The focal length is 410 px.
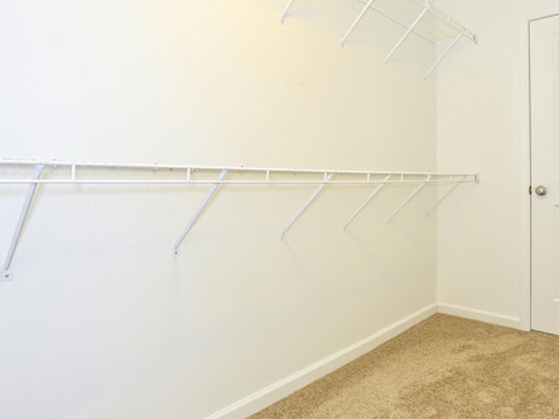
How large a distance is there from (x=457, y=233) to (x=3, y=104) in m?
2.63

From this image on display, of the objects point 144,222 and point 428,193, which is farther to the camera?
point 428,193

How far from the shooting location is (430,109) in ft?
9.16

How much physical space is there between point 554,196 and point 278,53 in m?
1.87

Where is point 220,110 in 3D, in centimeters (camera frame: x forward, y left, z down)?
(154, 22, -37)

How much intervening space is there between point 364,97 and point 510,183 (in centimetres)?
115

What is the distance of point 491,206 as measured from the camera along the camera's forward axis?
8.69 feet

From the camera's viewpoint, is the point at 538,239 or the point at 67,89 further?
the point at 538,239

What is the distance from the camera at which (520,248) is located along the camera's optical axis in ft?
8.35

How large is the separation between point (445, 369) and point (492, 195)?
121 centimetres

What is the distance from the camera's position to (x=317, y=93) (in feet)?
6.30

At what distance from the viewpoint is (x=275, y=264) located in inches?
70.0

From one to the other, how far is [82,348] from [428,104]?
8.09 ft

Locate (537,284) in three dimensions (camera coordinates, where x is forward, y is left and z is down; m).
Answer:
(2.50, -1.59, 0.46)

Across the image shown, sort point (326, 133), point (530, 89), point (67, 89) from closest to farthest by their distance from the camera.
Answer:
point (67, 89) → point (326, 133) → point (530, 89)

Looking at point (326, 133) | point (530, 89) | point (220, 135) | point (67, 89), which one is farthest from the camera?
point (530, 89)

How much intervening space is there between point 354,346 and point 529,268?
4.12 feet

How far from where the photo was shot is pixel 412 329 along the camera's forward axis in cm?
262

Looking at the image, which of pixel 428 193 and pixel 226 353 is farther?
pixel 428 193

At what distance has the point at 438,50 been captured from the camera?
9.22 feet

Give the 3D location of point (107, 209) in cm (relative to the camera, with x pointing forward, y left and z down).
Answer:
(128, 52, 0)

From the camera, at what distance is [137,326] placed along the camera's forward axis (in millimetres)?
1362

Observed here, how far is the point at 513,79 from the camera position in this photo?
2.50 metres
